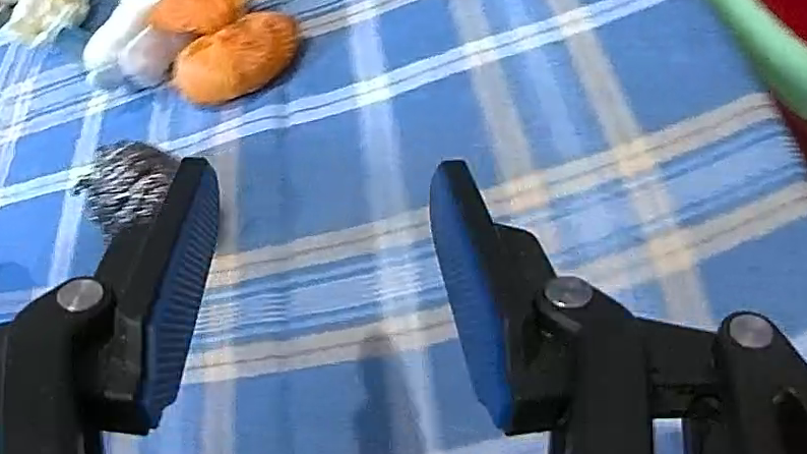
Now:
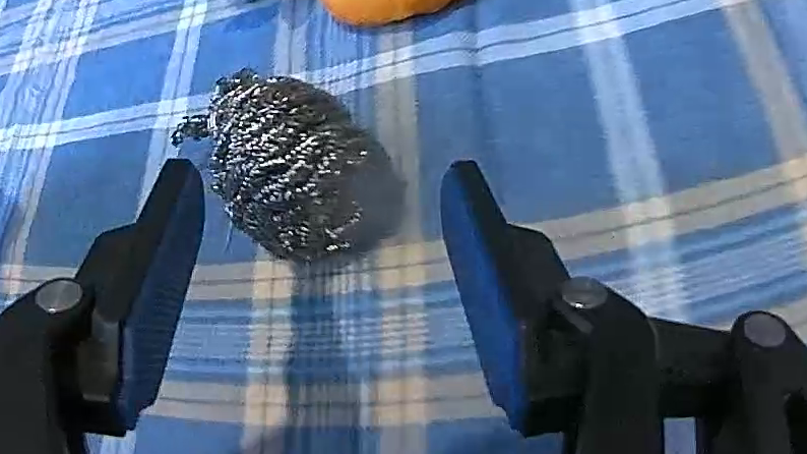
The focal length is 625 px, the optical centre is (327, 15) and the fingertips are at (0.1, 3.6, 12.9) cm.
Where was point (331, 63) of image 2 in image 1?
[186, 134]
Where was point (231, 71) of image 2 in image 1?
[110, 145]
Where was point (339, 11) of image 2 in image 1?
[190, 96]
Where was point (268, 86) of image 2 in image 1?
[134, 154]
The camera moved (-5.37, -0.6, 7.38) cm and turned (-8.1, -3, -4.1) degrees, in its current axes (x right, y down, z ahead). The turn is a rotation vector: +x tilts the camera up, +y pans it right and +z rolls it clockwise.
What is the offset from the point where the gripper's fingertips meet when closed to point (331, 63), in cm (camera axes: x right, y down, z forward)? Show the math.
Match in image 1: (186, 134)
Lens distortion: small
Corrected for the turn = (186, 134) rotated by (8.1, 3, 4.1) degrees = (217, 35)
Shift in x = 217 − 331 = -114 px
Pixels from centre = 217 − 327 = -110 px
Depth = (focal length × move right − pixels from centre × move ahead) / shift = (625 × (-5.37) − (-110) × 7.38) / (-114) = (-3356.25 − (-811.8)) / (-114) = -2544.45 / (-114) = 22.3 cm
Right of the camera = (x − centre x) × depth / focal length = (331 − 327) × 22.3 / 625 = 0.1 cm
Down from the camera = (y − centre y) × depth / focal length = (63 − 15) × 22.3 / 625 = 1.7 cm
From the fingertips = (right, down, depth) − fingertips = (0.1, 1.7, 22.3) − (0.1, 3.6, 12.9) = (0.0, -1.9, 9.4) cm
Would the fingertips close on that exact spot? no
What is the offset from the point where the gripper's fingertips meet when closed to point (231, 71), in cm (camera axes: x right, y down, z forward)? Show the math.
Match in image 1: (110, 145)
Lens distortion: too large to triangulate
Estimated depth ≈ 23.0 cm
Right of the camera = (x − centre x) × depth / focal length = (231 − 327) × 23.0 / 625 = -3.5 cm
Down from the camera = (y − centre y) × depth / focal length = (71 − 15) × 23.0 / 625 = 2.1 cm
From the fingertips = (right, down, depth) − fingertips = (-3.5, 2.1, 23.0) − (0.1, 3.6, 12.9) = (-3.6, -1.5, 10.1) cm
Would the fingertips close on that exact spot? no
